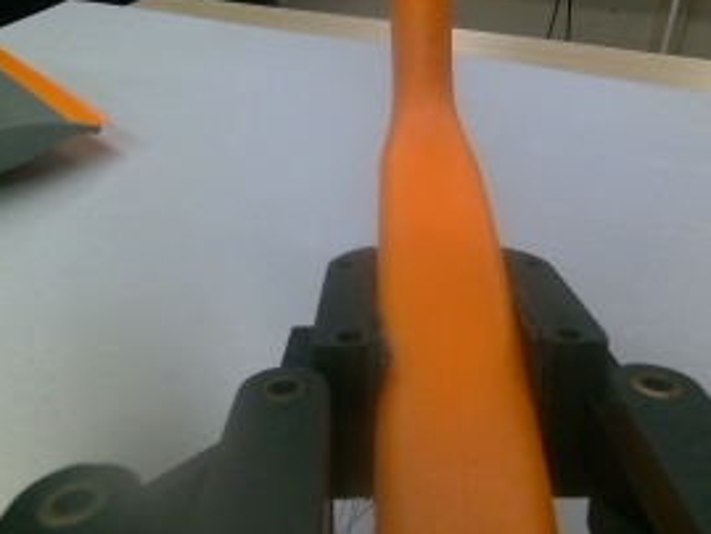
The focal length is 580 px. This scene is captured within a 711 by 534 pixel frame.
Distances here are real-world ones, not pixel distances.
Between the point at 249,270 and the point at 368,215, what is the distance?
0.058 meters

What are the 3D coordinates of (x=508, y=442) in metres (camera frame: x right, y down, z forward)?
(0.020, 0.023, 0.073)

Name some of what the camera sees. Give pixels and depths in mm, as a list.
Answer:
- brush (445, 381): 81 mm

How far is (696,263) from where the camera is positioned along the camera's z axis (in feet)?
0.695

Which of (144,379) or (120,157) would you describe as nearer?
(144,379)

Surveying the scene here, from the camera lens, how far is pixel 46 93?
1.075ft

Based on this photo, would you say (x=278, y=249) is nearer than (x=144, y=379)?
No

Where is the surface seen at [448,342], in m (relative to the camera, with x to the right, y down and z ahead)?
(0.014, 0.011, 0.085)

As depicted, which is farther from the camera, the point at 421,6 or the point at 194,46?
the point at 194,46

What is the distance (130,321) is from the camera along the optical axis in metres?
0.220

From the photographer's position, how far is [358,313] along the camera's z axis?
0.285ft

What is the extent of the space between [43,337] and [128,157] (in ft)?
0.430

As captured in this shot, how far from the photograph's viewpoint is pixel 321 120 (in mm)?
327

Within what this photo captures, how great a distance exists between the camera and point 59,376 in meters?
0.202

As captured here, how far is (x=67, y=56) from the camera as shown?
44.7 centimetres

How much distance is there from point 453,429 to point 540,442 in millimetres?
12

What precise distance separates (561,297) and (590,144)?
0.223 metres

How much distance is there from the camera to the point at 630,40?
4.174ft
